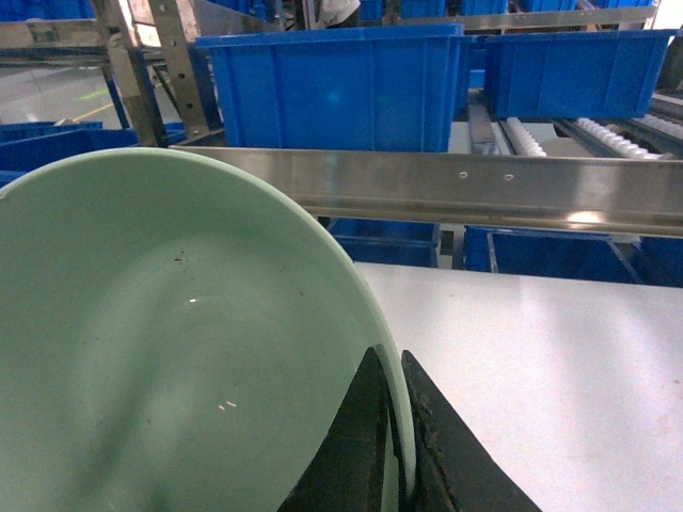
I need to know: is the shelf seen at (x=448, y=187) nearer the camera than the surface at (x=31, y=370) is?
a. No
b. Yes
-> a.
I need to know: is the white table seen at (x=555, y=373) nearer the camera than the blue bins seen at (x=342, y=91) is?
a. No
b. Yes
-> b.
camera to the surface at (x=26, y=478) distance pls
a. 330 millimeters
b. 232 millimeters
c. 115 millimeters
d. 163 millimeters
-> c.
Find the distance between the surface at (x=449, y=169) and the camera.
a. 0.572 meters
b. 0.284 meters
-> a.
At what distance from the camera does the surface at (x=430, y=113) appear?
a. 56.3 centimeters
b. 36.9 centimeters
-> a.
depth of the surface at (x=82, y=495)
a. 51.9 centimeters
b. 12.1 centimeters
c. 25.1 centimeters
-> b.
